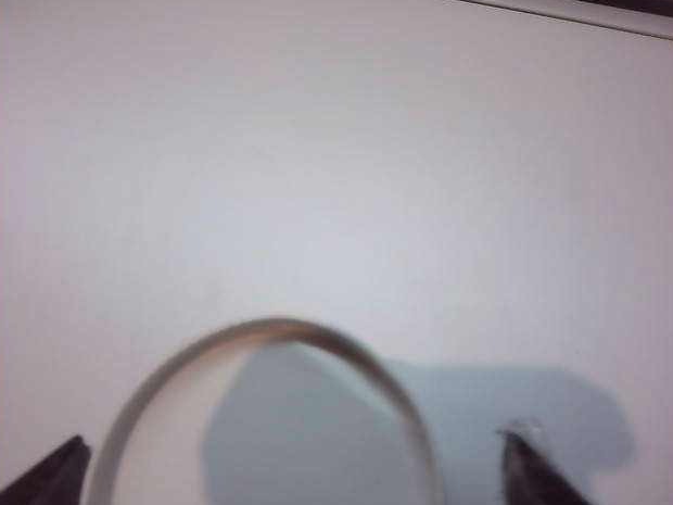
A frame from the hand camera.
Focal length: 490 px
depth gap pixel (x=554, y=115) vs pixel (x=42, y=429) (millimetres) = 51
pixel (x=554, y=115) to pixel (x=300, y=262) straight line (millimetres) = 131
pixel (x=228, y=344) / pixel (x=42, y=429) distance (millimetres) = 119
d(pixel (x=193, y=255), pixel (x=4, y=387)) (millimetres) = 78
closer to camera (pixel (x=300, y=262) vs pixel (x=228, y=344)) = pixel (x=228, y=344)
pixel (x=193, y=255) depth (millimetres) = 195
